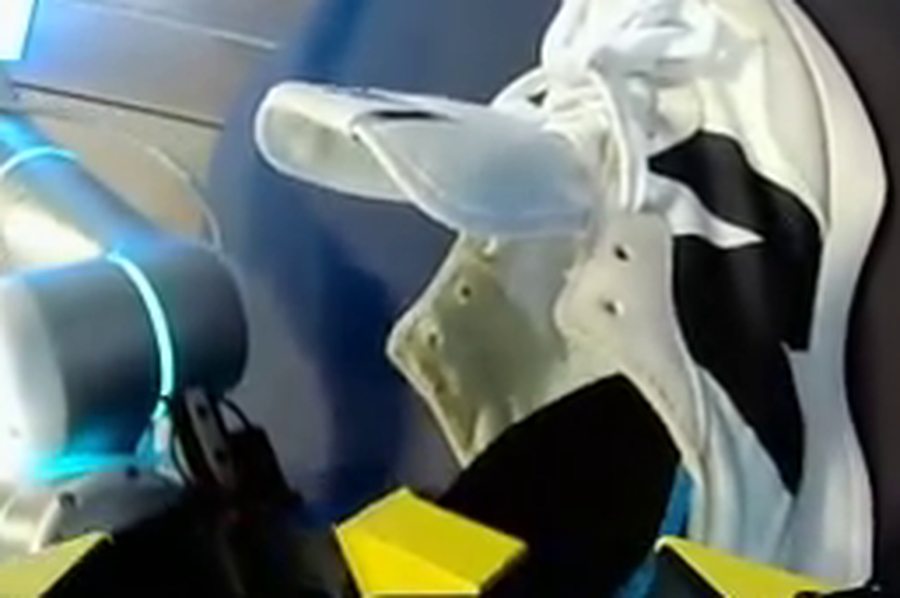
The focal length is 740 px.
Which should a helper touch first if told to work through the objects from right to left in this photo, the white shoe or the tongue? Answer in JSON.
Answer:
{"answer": "the white shoe"}
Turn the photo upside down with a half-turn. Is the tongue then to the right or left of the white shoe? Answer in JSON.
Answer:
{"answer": "right"}
